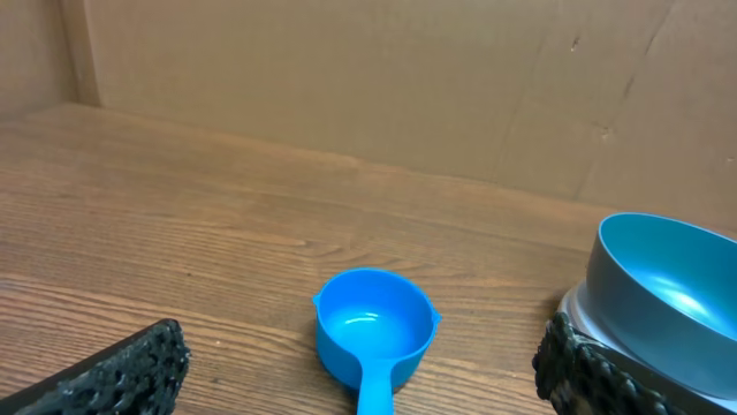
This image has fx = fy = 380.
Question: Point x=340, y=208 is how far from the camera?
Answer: 48.0 cm.

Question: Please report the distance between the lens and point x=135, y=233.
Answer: 37.4 cm.

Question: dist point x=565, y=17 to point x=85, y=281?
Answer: 63.2 cm.

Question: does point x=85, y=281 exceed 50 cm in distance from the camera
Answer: No.

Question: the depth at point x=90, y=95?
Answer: 62.6 cm.

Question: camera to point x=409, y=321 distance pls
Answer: 30.5 cm.

